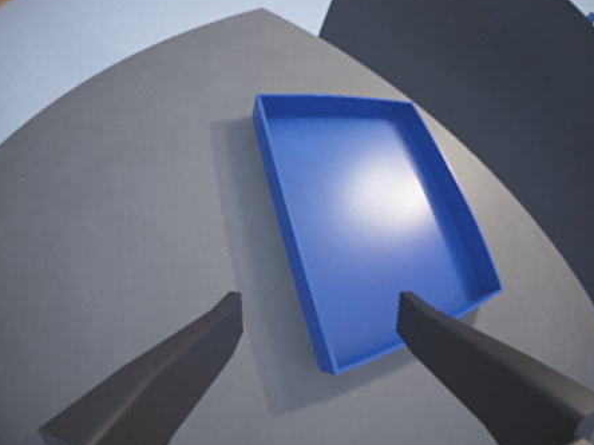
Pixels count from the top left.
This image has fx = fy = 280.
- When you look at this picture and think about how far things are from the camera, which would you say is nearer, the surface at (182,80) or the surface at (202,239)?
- The surface at (202,239).
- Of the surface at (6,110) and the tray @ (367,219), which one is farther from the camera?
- The surface at (6,110).
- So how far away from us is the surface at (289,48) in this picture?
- Approximately 38.0cm.
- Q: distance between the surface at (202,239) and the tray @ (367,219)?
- Approximately 15.7cm.
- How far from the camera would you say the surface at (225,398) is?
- Approximately 18.3cm.
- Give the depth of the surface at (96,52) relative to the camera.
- Approximately 123.1cm.
